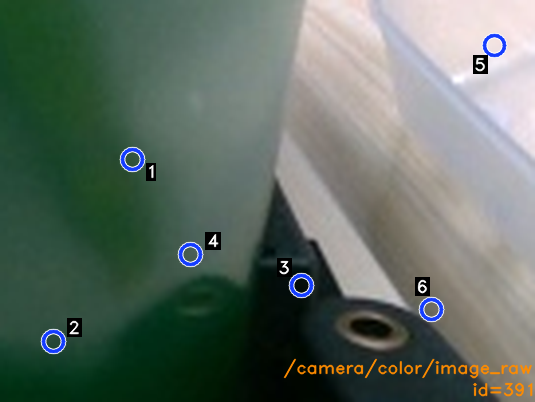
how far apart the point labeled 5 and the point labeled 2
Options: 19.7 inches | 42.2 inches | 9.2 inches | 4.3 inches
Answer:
9.2 inches
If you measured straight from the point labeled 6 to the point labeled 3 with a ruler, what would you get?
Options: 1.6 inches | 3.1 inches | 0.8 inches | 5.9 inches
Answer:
5.9 inches
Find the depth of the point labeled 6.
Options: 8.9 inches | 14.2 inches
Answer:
8.9 inches
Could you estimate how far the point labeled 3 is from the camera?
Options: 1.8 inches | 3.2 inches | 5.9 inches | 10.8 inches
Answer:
3.2 inches
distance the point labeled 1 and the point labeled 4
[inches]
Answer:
0.5 inches.
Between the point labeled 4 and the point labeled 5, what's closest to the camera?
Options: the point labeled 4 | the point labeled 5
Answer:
the point labeled 4
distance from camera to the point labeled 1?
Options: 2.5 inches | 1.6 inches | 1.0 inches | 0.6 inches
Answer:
2.5 inches
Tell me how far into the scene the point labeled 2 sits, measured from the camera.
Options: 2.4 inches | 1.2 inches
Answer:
2.4 inches
